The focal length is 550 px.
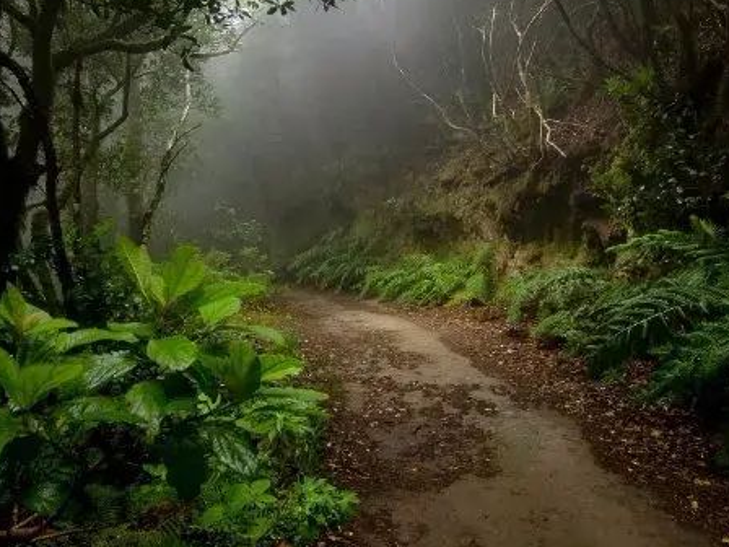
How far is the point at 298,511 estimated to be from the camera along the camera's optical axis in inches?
150

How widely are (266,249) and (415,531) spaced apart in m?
19.9

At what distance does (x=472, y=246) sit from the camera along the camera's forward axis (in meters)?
13.2

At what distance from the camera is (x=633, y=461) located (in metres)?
4.81

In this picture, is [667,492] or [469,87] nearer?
[667,492]

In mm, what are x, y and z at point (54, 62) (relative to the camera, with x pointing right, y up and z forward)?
(-2846, 1934, 4941)

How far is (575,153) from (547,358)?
16.1ft

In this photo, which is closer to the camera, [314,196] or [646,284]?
[646,284]

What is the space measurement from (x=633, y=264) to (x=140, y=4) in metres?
6.96

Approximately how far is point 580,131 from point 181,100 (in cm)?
1312

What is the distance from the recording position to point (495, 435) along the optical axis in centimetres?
542

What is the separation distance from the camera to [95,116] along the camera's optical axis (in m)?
7.71

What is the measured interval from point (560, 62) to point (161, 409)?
15.1 metres

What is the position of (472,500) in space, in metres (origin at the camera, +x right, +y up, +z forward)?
(0.83, -1.76, 4.38)

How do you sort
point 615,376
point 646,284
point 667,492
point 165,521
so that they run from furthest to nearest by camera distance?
1. point 646,284
2. point 615,376
3. point 667,492
4. point 165,521

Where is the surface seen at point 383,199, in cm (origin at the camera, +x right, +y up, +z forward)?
(61, 252, 1869)

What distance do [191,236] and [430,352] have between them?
946 inches

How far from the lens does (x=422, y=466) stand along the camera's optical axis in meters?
4.92

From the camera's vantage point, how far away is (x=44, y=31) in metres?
4.36

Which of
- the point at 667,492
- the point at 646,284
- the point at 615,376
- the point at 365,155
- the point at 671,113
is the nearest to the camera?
the point at 667,492

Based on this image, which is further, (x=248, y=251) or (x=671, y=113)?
(x=248, y=251)

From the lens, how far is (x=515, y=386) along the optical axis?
6.68 meters

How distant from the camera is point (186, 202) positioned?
3203cm
